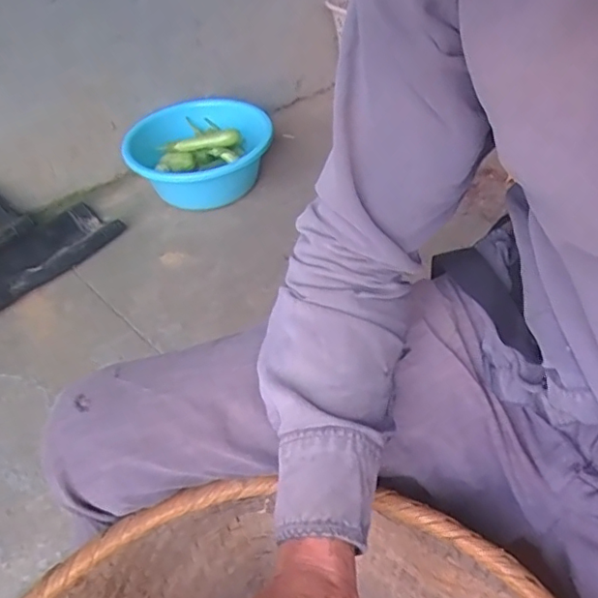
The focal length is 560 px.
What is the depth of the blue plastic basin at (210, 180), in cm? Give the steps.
Opposite edges: (120, 146), (269, 146)
Actual size ≈ 37.4 cm
Apparent size = 269 - 120 = 149 px
Distance = focal length * actual size / apparent size = 560 * 37.4 / 149 = 140.6 cm
